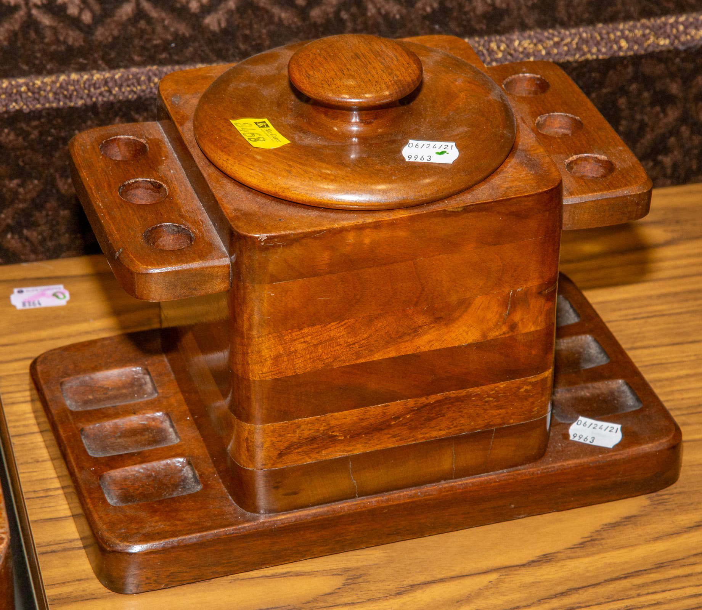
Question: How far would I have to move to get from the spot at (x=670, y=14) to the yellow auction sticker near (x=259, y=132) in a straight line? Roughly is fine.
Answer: 32 cm

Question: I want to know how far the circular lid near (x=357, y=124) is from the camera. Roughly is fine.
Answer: 64 cm

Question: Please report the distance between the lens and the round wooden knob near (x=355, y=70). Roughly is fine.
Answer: 64 cm

